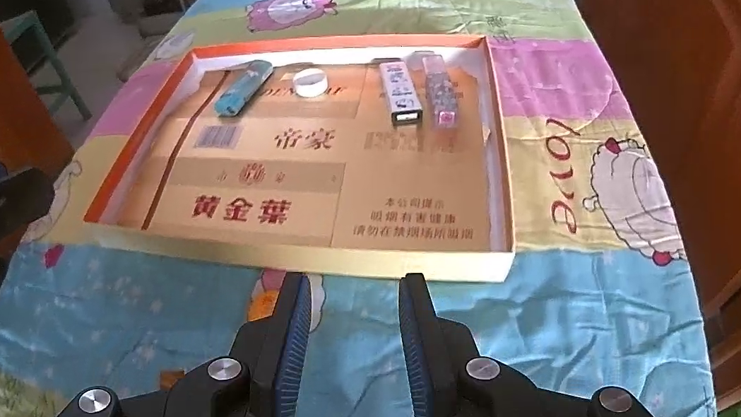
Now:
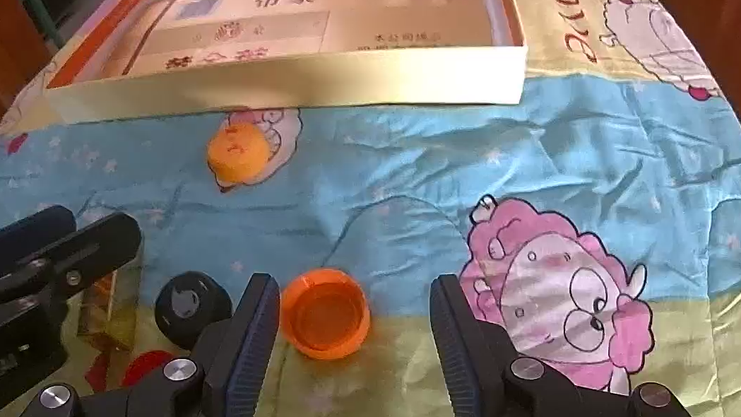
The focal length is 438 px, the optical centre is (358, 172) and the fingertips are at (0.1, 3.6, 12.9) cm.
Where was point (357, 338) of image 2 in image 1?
out of view
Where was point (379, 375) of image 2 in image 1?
out of view
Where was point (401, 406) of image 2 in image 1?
out of view
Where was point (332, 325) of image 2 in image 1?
out of view
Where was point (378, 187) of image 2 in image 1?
[388, 360]
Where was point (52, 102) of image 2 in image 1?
[89, 228]
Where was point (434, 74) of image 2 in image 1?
[437, 263]
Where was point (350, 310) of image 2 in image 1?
out of view
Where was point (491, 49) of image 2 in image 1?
[487, 253]
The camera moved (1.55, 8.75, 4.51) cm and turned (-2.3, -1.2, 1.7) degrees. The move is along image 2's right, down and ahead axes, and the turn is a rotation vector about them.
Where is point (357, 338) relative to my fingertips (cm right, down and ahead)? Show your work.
In image 1: out of view, so can't triangulate
Depth ≈ 13.6 cm
Right of the camera ≈ 0.0 cm
Down from the camera ≈ 5.4 cm
Offset = (right, down, depth) - fingertips = (0.0, 5.4, 13.6) - (0.1, 3.6, 12.9) = (-0.1, 1.8, 0.7) cm
Between the fingers? no
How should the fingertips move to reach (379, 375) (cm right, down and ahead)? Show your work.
In image 1: out of view, so can't triangulate
Depth ≈ 13.3 cm
Right of the camera ≈ 0.7 cm
Down from the camera ≈ 6.7 cm
Offset = (right, down, depth) - fingertips = (0.7, 6.7, 13.3) - (0.1, 3.6, 12.9) = (0.6, 3.1, 0.4) cm
Between the fingers? no
